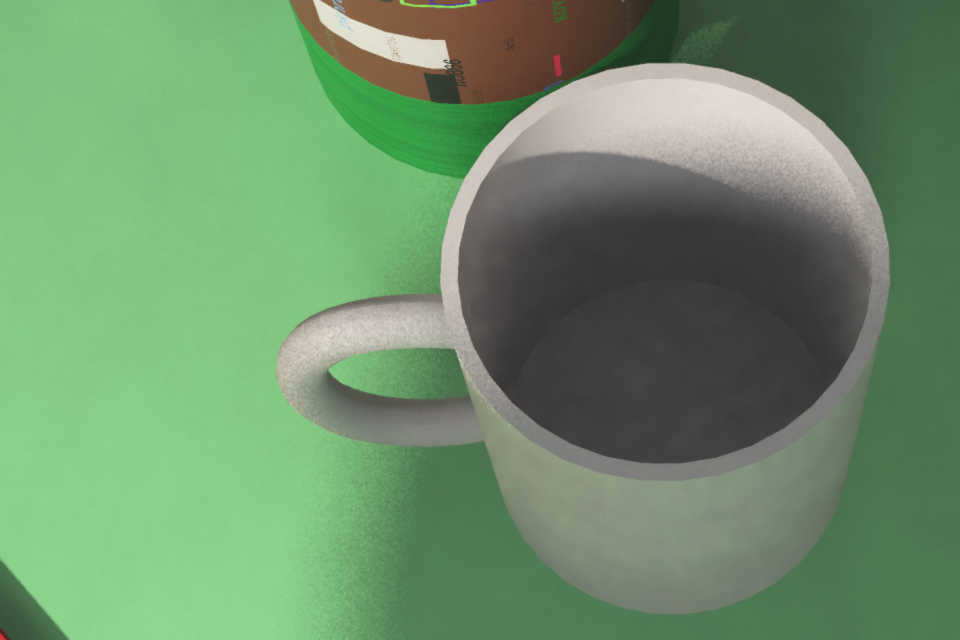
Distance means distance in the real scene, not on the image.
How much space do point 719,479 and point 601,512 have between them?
32 millimetres

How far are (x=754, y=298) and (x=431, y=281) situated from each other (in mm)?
72

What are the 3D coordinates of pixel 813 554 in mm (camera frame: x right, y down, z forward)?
(70, 49, 460)

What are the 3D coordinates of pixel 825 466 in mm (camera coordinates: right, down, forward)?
(63, 27, 398)

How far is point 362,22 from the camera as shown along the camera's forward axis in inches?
17.08

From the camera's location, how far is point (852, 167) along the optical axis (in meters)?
0.376

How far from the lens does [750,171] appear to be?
16.27 inches

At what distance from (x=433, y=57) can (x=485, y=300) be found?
0.055m

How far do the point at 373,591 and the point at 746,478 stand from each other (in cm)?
12.4

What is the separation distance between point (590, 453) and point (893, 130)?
0.529 ft

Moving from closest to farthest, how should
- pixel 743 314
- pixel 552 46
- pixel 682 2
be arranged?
pixel 552 46
pixel 743 314
pixel 682 2

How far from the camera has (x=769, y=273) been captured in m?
0.455

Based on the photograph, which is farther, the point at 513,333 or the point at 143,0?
the point at 143,0

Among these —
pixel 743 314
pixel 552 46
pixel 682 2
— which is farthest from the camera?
pixel 682 2

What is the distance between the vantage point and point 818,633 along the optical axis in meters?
0.454

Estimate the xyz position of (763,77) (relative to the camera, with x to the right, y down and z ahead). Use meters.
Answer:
(0.065, -0.055, 0.498)

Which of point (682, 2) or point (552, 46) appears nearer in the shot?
point (552, 46)

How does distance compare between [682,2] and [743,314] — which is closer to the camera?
[743,314]

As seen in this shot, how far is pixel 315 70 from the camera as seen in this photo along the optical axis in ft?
1.652

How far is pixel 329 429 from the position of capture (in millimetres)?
437

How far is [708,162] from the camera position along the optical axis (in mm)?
417

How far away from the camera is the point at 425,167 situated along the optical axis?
496 millimetres
